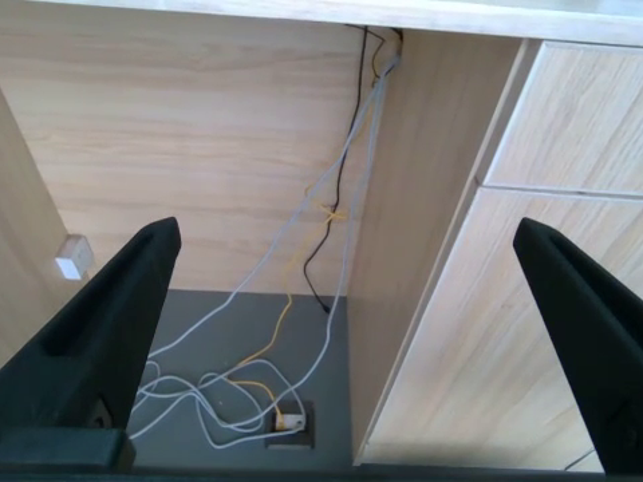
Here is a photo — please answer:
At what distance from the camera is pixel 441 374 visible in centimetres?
66.6

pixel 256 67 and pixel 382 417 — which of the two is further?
pixel 256 67

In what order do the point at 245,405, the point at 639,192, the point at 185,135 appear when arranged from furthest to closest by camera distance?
the point at 245,405
the point at 185,135
the point at 639,192

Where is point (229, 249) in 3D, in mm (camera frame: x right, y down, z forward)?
(-237, 27, 1181)

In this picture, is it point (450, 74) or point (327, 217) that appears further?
point (327, 217)

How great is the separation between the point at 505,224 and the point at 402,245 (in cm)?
22.6

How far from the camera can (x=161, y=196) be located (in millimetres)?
1065

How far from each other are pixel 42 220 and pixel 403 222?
83.4 centimetres

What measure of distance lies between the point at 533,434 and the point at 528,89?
2.231 ft

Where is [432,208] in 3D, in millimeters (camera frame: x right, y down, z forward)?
(128, -36, 538)

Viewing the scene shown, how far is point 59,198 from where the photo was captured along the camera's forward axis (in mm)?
1079

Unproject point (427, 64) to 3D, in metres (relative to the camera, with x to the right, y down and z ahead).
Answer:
(0.136, -0.224, 0.596)

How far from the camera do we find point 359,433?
3.015ft

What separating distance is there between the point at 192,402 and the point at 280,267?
395 millimetres

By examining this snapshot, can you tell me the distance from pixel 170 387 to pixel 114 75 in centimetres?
70.5

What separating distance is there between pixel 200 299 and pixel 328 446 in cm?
51.9

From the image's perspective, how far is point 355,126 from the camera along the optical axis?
0.913 m

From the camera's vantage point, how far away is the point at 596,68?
13.47 inches

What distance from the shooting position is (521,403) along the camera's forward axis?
723 millimetres

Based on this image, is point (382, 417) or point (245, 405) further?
point (245, 405)

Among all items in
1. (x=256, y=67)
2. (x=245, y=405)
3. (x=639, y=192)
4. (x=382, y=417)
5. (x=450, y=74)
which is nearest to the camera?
(x=639, y=192)

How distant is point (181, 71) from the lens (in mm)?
861

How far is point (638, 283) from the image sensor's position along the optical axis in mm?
512
